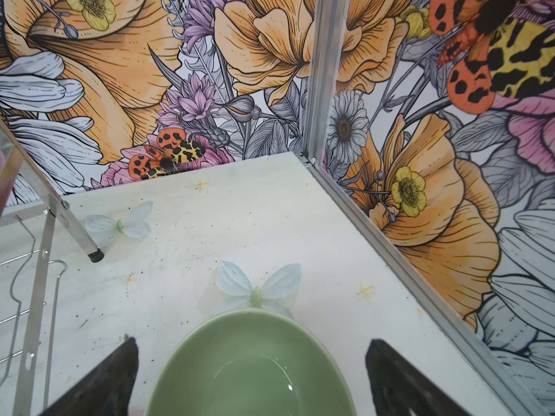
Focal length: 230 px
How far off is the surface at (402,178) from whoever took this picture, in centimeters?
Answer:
35.0 cm
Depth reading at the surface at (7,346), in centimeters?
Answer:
20.3 cm
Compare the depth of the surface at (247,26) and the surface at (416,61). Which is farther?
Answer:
The surface at (247,26)
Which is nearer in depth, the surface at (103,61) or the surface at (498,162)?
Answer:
The surface at (498,162)
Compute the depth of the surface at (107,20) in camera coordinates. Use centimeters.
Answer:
31.3 cm
